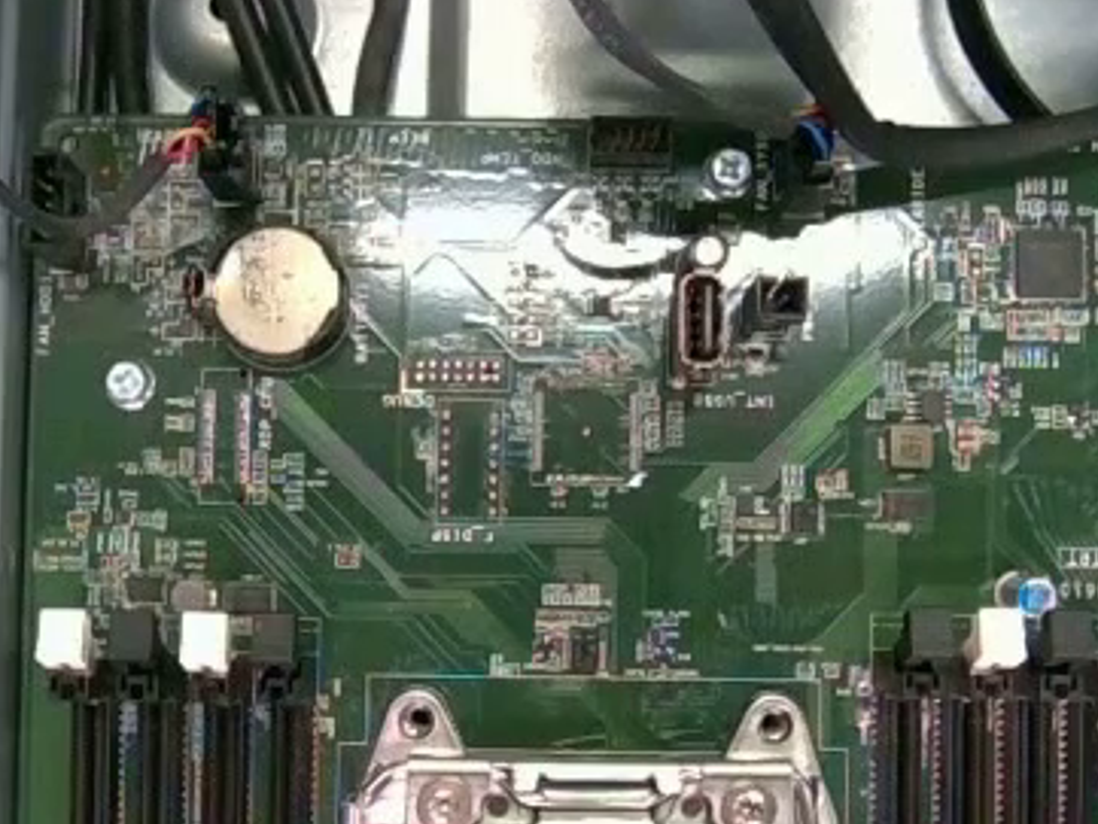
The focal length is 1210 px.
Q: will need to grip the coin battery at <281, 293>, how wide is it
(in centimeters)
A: Around 2.0 centimeters.
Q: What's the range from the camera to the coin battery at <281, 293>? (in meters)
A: Around 0.185 meters.
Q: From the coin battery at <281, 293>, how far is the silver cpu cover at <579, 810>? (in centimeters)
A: Around 9.1 centimeters.
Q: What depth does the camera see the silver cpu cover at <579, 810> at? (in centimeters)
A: Around 18.3 centimeters.
